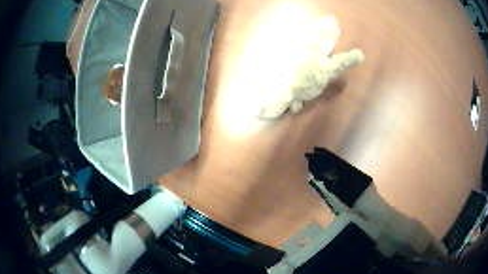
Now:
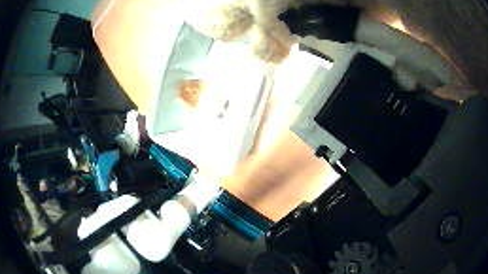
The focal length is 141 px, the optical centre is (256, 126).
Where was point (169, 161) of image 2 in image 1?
hidden
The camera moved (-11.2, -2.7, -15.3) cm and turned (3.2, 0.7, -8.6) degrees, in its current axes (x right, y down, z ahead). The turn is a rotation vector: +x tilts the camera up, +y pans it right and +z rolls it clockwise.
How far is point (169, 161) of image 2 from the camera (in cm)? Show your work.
Match in image 1: hidden, so can't triangulate
Depth by eye ≈ 54.7 cm
